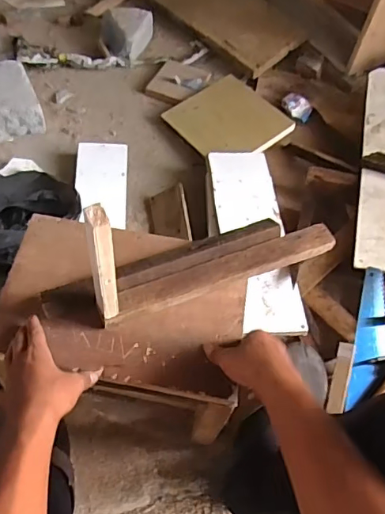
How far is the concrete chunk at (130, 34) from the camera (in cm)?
119.5
